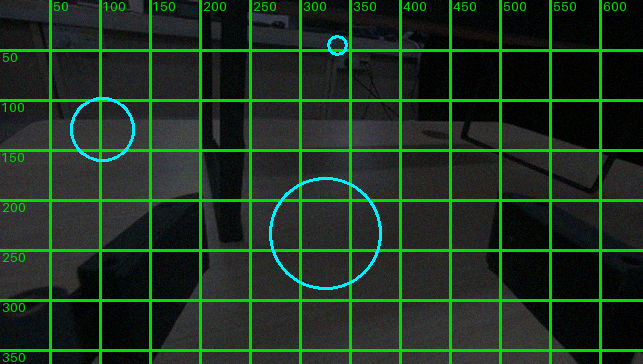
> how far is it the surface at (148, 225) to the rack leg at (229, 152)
About 16.9 centimeters.
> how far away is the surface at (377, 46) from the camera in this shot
That's 156.4 centimeters.
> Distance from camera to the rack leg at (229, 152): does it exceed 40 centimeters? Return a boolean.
False
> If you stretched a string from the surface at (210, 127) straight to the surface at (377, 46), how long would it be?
Just about 132.6 centimeters.
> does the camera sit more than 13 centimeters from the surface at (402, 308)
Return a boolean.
True
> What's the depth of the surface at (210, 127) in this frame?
That's 44.4 centimeters.
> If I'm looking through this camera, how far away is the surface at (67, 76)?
About 125.8 centimeters from the camera.
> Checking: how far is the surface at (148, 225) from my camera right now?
Its depth is about 7.2 centimeters.
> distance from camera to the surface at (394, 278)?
Estimated at 23.7 centimeters.
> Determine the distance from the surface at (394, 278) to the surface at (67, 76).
Looks like 152.7 centimeters.
